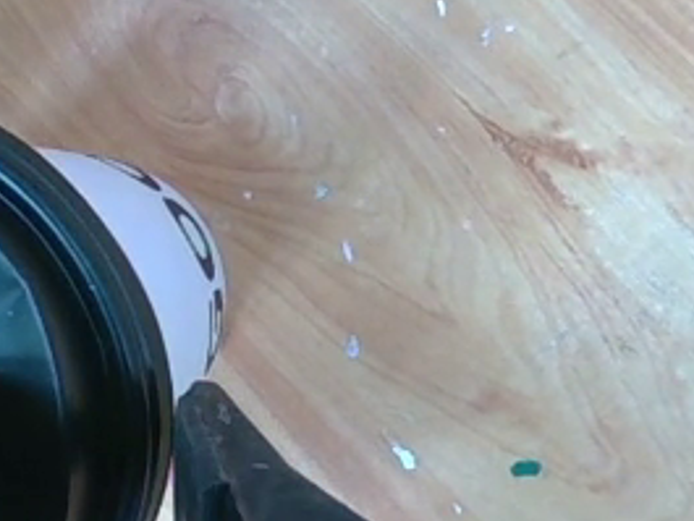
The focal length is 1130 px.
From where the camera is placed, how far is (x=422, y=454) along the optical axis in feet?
0.831

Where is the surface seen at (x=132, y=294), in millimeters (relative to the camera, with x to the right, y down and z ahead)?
(-28, 4, 145)

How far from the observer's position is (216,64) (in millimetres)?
247

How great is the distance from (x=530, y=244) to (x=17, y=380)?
0.134 metres

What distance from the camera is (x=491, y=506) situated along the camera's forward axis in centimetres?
25.3

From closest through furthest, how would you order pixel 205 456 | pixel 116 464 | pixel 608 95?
pixel 205 456 < pixel 116 464 < pixel 608 95

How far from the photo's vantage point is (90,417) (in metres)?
0.138

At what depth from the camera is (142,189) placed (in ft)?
0.724

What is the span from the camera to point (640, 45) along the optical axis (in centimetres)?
23.6

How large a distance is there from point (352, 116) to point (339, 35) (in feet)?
0.057

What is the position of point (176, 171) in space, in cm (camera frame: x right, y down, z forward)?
(-3.9, -2.0, 25.1)

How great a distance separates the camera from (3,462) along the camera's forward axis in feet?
0.449

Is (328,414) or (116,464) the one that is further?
(328,414)

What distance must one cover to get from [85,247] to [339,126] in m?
0.111

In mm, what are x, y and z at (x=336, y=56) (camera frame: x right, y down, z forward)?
(-3, -43, 243)

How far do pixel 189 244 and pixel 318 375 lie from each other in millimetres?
50

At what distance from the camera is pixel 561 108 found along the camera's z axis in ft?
0.786

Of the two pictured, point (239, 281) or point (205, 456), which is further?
point (239, 281)

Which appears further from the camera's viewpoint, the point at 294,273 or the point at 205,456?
the point at 294,273

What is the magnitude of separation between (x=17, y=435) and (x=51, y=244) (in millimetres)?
25

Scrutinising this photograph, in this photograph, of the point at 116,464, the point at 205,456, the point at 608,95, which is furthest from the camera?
the point at 608,95

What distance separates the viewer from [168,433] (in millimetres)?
148
